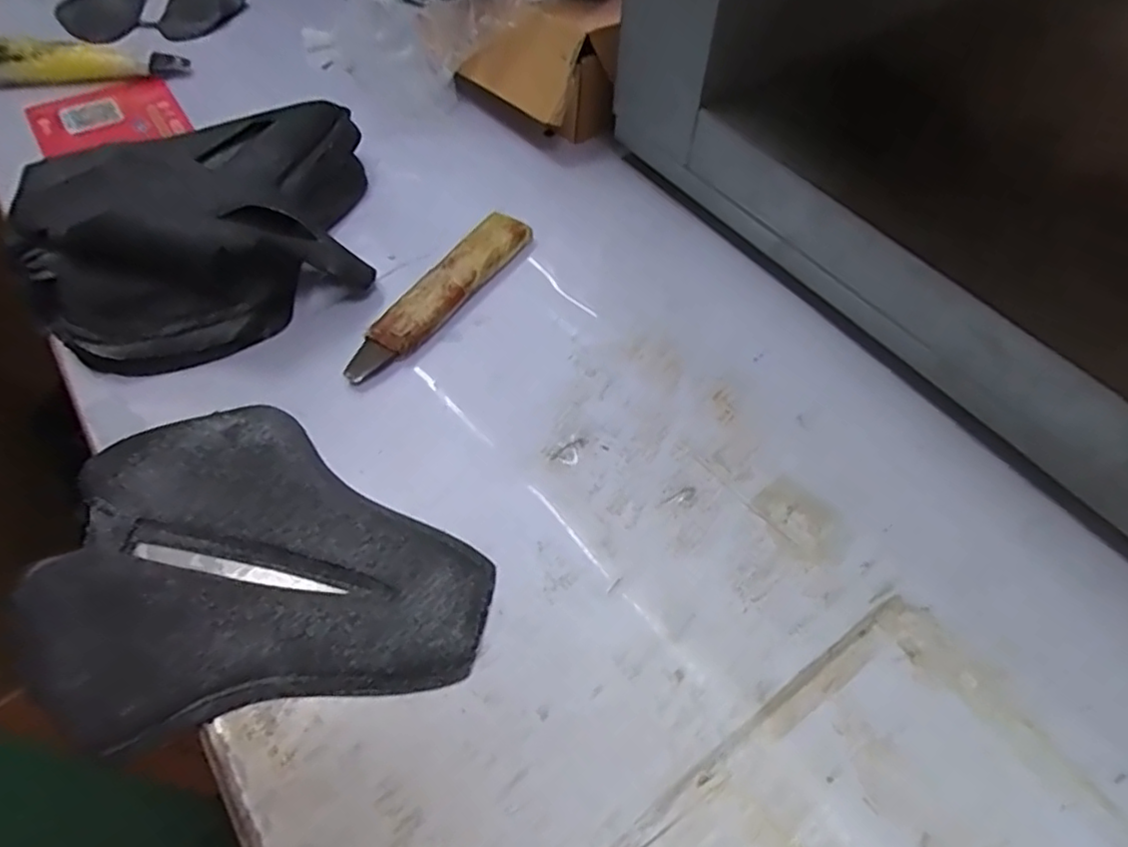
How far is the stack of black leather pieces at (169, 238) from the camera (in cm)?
47.8
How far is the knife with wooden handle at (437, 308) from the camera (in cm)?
48.4
